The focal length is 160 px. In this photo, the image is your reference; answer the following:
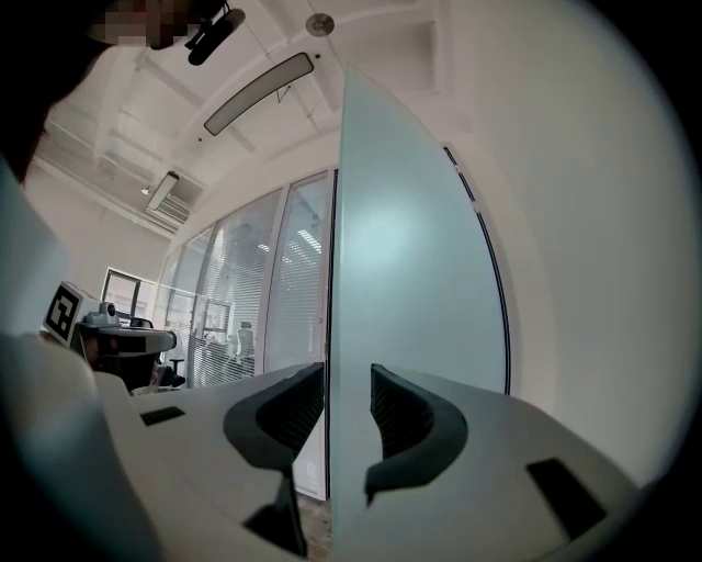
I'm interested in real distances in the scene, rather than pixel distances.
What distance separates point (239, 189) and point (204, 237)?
776 mm

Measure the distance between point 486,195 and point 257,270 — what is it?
1605mm

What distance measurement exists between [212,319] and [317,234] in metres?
1.220

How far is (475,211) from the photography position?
75.3cm

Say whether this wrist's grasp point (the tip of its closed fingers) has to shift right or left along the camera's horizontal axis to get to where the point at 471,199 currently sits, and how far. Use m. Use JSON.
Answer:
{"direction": "right", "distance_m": 0.721}

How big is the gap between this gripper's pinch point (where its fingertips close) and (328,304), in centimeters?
80.9

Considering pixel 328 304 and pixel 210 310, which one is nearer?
pixel 328 304

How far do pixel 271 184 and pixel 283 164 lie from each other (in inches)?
12.42

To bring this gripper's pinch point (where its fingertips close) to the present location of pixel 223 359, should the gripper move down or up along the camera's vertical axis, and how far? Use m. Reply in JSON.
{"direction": "down", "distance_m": 0.565}

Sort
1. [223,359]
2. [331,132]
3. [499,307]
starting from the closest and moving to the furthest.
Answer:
[499,307]
[223,359]
[331,132]

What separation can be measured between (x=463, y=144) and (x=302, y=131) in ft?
6.273

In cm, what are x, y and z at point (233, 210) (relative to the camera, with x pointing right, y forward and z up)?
(-134.7, 159.4, 82.5)

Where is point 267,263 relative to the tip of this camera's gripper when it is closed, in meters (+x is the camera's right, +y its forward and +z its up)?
(-0.596, 1.026, 0.181)

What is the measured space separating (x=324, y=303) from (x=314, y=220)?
1.974ft

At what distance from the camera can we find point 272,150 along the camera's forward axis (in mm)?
1759

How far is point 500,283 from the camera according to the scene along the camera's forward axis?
0.622 metres

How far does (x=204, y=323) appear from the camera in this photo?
4.095 ft

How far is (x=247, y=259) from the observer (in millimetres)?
1232

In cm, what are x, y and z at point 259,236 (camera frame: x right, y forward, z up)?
(-75.5, 126.0, 37.7)

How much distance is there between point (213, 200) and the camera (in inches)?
78.97

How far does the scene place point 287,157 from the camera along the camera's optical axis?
1529 mm

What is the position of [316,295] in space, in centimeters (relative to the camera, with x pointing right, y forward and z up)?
(-19.0, 93.6, -8.3)

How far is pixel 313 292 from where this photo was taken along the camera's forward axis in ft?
3.117

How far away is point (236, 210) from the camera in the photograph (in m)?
1.567

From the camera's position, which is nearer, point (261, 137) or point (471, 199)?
point (471, 199)

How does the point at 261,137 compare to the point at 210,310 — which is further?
the point at 261,137

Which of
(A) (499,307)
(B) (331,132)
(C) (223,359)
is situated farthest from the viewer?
(B) (331,132)
